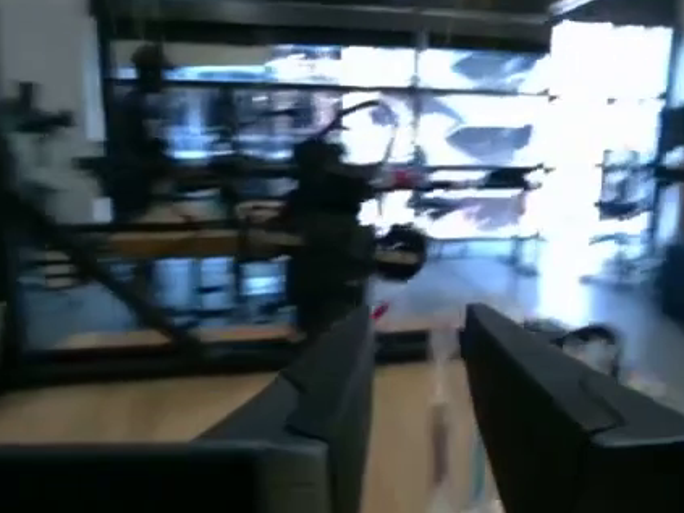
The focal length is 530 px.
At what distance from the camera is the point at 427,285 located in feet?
12.535

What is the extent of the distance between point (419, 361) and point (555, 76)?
14.716ft

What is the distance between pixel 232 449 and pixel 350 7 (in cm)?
446.6

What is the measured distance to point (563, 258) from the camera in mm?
4444

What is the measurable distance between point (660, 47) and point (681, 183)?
5.531 feet

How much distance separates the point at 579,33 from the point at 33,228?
4.839m

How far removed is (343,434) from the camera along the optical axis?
0.066 meters

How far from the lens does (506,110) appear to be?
4.468m

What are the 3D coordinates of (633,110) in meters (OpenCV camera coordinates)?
(2.624, -1.310, 4.514)

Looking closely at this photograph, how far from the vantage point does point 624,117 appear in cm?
453.8

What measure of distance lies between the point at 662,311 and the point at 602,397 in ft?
12.292

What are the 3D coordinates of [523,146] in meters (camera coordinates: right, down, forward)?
(1.606, -0.973, 4.532)

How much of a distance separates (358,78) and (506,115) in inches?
53.27

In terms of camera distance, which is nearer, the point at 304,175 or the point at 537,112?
the point at 304,175

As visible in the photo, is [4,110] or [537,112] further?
[537,112]

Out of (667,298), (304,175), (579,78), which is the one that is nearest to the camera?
(304,175)

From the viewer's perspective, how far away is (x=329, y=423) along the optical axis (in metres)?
0.062

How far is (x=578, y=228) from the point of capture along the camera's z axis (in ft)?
15.123

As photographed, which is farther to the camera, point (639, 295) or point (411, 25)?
point (411, 25)

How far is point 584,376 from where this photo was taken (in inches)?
2.85

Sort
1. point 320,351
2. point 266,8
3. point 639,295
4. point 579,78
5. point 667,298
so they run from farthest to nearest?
point 579,78 → point 266,8 → point 639,295 → point 667,298 → point 320,351

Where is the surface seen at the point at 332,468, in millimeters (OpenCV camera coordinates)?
(-1, 23, 59)

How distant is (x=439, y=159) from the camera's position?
176.23 inches
